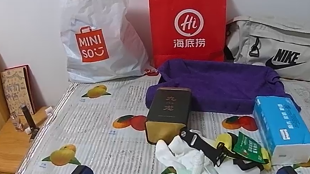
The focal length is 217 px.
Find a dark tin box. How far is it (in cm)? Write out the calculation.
Location: (169, 114)
Edge pixels: (147, 114), (188, 118)
Apparent size = √((188 - 147)² + (118 - 114)²) = 41 px
Actual size ≈ 7.8 cm
Depth = focal length · actual size / apparent size = 217 · 7.8 / 41 = 41.3 cm
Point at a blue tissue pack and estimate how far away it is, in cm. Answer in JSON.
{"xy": [282, 128], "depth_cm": 37.6}
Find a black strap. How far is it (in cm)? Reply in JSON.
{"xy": [206, 148], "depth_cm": 36.2}
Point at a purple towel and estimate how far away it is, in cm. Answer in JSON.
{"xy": [220, 87], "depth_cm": 60.1}
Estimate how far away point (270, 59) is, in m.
0.632
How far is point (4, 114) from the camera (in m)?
0.726
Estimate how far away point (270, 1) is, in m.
0.694
